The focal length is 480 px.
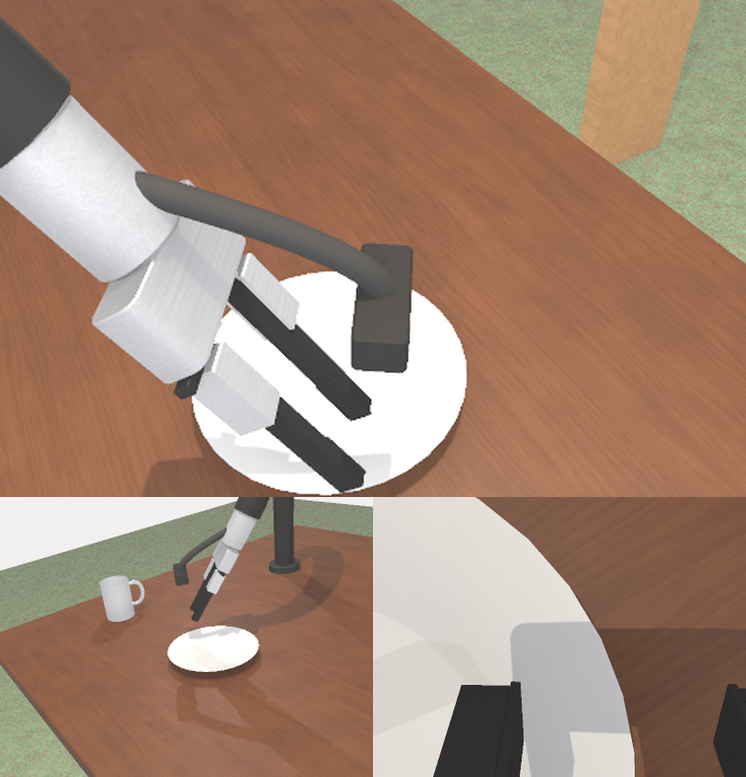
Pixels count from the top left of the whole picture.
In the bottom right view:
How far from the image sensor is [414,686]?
14.1 centimetres

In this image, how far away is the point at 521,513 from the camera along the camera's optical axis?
0.476 feet

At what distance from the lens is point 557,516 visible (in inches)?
5.72

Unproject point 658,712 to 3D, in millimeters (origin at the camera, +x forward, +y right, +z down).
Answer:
(147, 31, 24)

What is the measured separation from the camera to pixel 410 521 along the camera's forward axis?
129 mm

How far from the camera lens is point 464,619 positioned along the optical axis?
5.33 inches

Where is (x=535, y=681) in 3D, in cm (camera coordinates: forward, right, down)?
(13.3, -0.7, 1.3)

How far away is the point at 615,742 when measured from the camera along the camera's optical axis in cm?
12.8

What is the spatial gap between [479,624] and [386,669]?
1.25 inches

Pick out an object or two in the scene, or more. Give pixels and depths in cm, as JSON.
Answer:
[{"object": "plate", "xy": [383, 674], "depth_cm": 14.0}]

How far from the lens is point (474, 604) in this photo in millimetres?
133

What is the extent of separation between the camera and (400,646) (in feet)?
0.460
